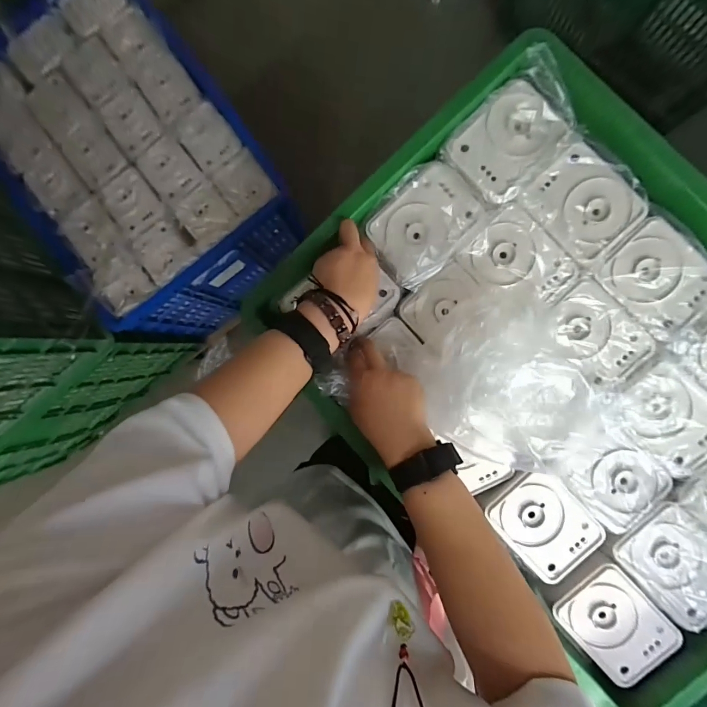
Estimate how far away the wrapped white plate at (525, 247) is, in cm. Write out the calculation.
Endpoints: (487, 226), (559, 298)
Actual size ~ 12.4 cm
Size in pixels = sqrt((559 - 487)**2 + (298 - 226)**2) = 102 px
Focal length ~ 370 px
Distance = focal length * actual size / size in pixels = 370 * 12.4 / 102 = 45.0 cm
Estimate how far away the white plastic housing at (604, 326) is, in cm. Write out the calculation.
Endpoints: (564, 297), (633, 371)
Actual size ~ 12.2 cm
Size in pixels = sqrt((633 - 564)**2 + (371 - 297)**2) = 101 px
Distance = focal length * actual size / size in pixels = 370 * 12.2 / 101 = 44.7 cm
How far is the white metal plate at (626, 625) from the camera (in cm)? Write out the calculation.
Endpoints: (579, 583), (658, 666)
Actual size ~ 13.3 cm
Size in pixels = sqrt((658 - 579)**2 + (666 - 583)**2) = 115 px
Distance = focal length * actual size / size in pixels = 370 * 13.3 / 115 = 42.8 cm
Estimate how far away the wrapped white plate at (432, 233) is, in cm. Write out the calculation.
Endpoints: (461, 176), (385, 269)
Actual size ~ 14.5 cm
Size in pixels = sqrt((461 - 385)**2 + (269 - 176)**2) = 120 px
Distance = focal length * actual size / size in pixels = 370 * 14.5 / 120 = 44.7 cm
